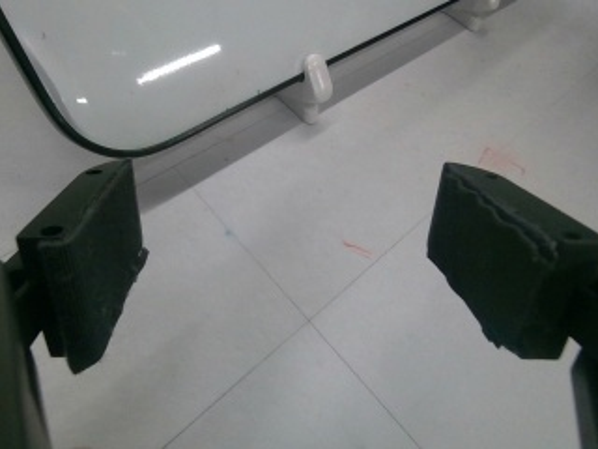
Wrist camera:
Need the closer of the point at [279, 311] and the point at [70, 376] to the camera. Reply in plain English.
It looks like the point at [70, 376] is nearer.
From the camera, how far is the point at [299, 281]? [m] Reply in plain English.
That's 0.171 m.
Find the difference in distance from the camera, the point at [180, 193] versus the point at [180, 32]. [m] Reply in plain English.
Close to 0.027 m.
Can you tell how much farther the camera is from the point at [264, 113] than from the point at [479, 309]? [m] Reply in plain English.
Roughly 0.120 m farther from the camera.
